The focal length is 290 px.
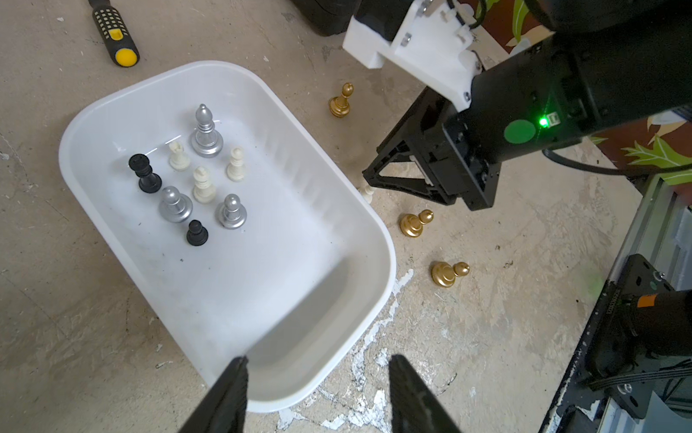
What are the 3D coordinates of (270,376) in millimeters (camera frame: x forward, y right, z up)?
(224, -59, -116)

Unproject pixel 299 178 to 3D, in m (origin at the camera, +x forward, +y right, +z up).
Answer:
(0.280, -0.047, 0.035)

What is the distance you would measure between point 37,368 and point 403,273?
0.303 metres

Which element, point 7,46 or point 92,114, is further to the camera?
point 7,46

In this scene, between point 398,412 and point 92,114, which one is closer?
point 398,412

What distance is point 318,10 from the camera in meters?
0.362

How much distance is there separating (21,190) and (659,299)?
0.647m

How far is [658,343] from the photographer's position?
361 millimetres

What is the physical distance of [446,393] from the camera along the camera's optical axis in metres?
0.285

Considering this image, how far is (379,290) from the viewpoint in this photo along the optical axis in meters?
0.229

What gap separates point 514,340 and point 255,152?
1.097 feet

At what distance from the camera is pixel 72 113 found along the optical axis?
0.808 ft

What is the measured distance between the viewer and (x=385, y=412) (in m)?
0.259

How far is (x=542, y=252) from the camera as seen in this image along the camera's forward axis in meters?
0.393

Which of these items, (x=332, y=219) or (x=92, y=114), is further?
(x=332, y=219)

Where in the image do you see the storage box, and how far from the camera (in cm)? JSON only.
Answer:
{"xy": [278, 286], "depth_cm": 25.9}

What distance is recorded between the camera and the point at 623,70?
0.141 metres

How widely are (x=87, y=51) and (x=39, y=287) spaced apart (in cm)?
22.3
